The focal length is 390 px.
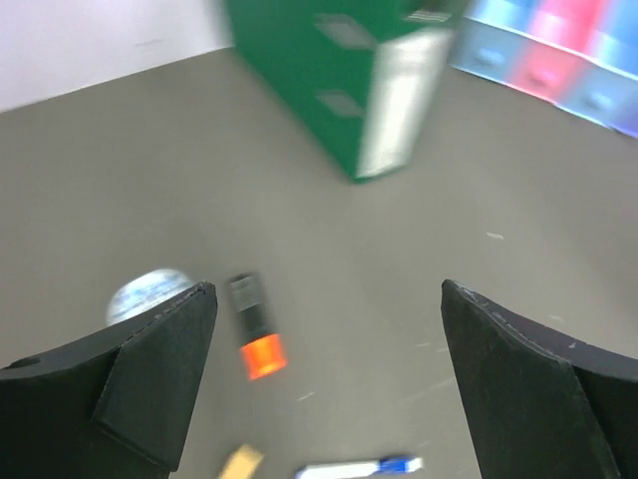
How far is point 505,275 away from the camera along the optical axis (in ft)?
1.42

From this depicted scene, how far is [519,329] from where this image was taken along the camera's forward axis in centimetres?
9.3

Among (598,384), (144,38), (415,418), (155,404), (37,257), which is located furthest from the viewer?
(144,38)

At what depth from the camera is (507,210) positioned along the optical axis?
462 mm

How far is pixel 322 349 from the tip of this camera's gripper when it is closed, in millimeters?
265

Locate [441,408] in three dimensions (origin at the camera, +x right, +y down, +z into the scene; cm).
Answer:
(11.4, 16.5, 37.8)

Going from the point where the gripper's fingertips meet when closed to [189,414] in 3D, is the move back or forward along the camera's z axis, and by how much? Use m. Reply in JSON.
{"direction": "back", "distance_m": 0.027}

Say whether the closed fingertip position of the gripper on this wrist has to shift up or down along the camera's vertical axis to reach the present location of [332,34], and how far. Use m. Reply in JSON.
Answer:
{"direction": "up", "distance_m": 0.191}

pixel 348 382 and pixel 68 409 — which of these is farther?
pixel 348 382

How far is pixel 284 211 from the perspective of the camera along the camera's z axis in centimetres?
45.6

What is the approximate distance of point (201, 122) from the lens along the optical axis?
50.3 centimetres

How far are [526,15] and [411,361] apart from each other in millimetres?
548

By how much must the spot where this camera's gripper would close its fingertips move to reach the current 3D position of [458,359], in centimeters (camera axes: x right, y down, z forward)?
(4.3, 2.0, -2.1)

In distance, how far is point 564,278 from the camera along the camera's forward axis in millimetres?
431

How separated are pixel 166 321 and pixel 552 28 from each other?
69.2cm

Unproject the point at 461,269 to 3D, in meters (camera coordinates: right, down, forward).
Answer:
(0.153, 0.033, 0.433)

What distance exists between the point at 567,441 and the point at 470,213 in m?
0.42

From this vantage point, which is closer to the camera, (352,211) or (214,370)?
(214,370)

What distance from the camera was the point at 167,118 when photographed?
0.50 meters

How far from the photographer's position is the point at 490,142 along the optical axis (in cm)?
49.9

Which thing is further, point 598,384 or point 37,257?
point 37,257

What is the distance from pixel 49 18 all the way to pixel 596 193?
2.222 feet

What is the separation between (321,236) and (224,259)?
11.1 centimetres

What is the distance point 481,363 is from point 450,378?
0.31 m

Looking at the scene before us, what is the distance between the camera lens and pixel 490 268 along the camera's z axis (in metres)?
0.43

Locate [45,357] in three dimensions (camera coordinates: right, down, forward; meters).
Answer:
(-0.058, 0.024, 0.080)

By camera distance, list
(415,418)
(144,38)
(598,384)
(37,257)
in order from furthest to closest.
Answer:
(144,38) → (37,257) → (415,418) → (598,384)
